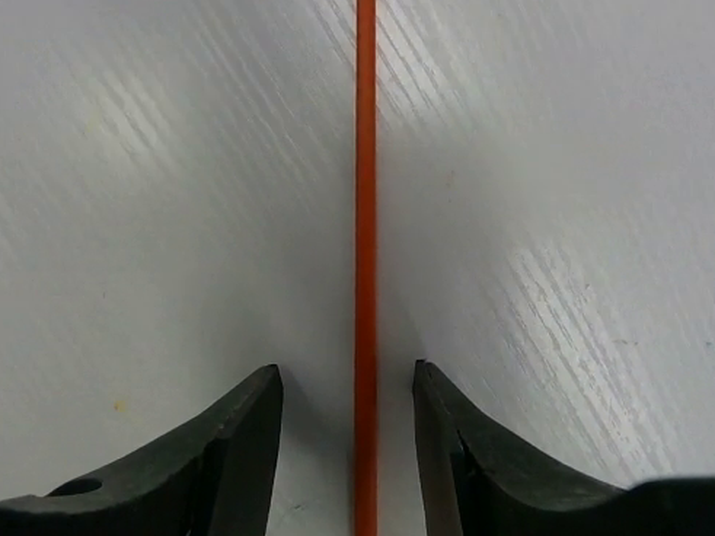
Operator: Can you see whether the desk located at (x=74, y=165) or the spot at pixel (x=455, y=484) is farther from the camera?
Robot: The desk located at (x=74, y=165).
Operator: How much distance lies between the spot at pixel (x=623, y=150) and the desk located at (x=74, y=165), point to point? A rough figure will do.
Robot: About 13 centimeters.
Operator: From where this photo was taken, how far away is the orange stick located at (x=364, y=165)? A rough figure will do.
Robot: About 14 centimeters.
Operator: What is the true 3D distance from the orange stick located at (x=364, y=165) to the spot at pixel (x=86, y=324)? A rough figure will do.
Robot: About 9 centimeters.
Operator: Out of the spot at pixel (x=561, y=236) and the spot at pixel (x=220, y=474), which is closer in?
Robot: The spot at pixel (x=220, y=474).
Operator: From the camera, how far is the spot at pixel (x=673, y=162)? A rough figure will do.
Robot: About 13 centimeters.
Operator: What distance is the spot at pixel (x=259, y=357) from the camera at? A rough figure will do.
Robot: About 15 centimeters.
